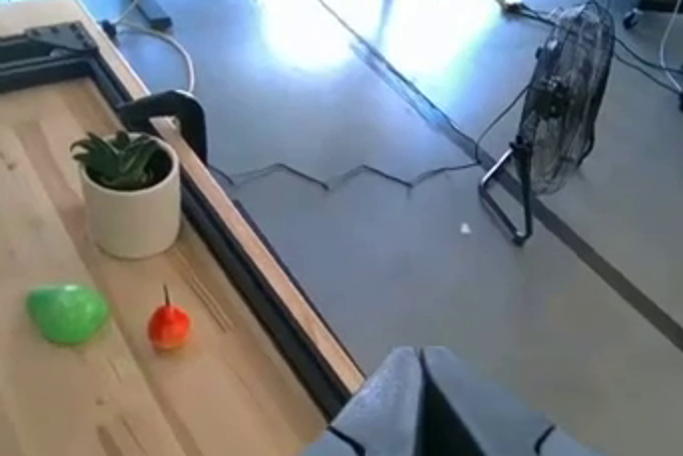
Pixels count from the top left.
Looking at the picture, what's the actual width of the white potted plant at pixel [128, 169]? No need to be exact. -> about 0.07 m
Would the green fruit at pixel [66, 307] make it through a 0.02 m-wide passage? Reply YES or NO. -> NO
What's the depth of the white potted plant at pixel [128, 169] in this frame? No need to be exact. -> about 0.50 m
